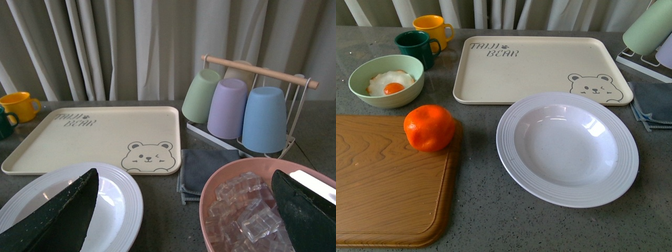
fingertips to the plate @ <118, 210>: 276 mm
